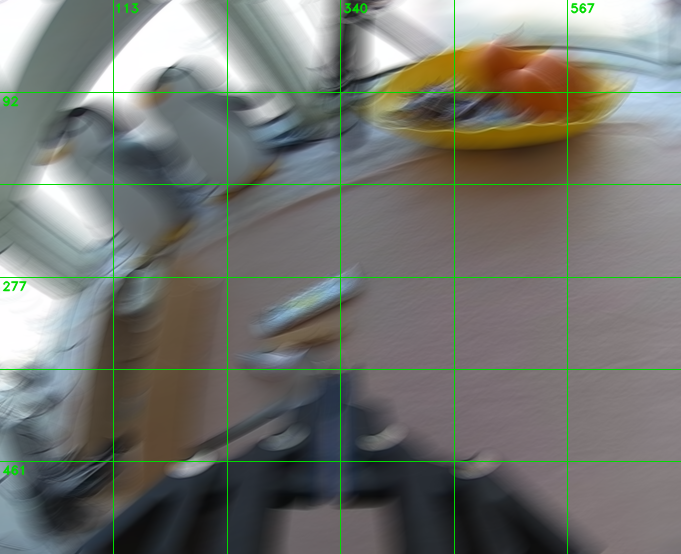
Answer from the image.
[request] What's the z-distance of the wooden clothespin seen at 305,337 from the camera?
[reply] 21.3 centimetres.
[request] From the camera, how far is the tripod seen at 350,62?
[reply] 26.3 centimetres.
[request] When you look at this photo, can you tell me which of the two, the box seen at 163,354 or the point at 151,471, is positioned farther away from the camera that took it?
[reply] The box seen at 163,354.
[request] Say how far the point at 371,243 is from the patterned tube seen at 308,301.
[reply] 7.0 centimetres.
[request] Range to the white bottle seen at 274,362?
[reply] 20.3 centimetres.
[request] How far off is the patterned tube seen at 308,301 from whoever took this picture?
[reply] 22.9 centimetres.
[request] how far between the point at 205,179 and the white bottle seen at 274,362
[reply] 29.1 centimetres.
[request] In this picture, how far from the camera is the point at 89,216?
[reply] 52.6 centimetres.
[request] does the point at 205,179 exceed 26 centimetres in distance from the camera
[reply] Yes.
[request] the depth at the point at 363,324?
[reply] 21.1 centimetres.
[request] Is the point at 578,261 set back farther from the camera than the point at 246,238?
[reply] No.
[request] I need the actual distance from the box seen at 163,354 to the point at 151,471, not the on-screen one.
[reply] 10.4 centimetres.
